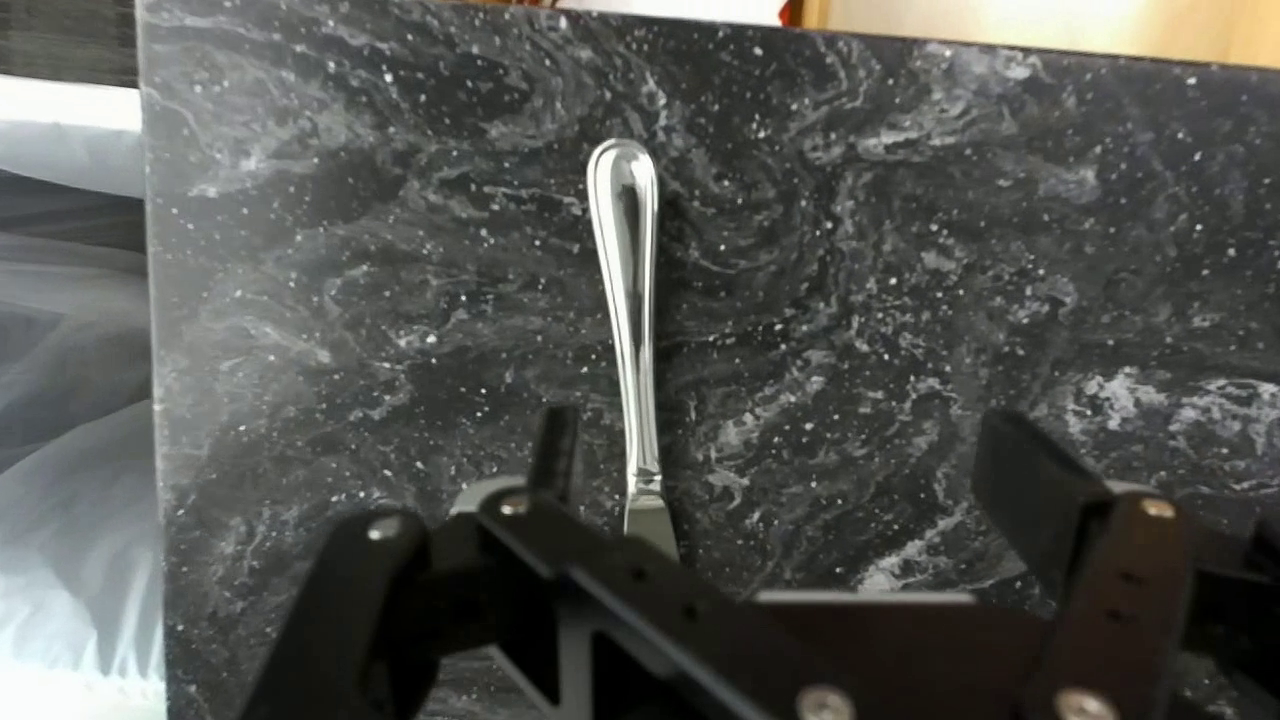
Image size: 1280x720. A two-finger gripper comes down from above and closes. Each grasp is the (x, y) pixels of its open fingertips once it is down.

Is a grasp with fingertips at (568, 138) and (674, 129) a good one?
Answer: No

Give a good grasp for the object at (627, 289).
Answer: [[578, 355], [695, 354]]

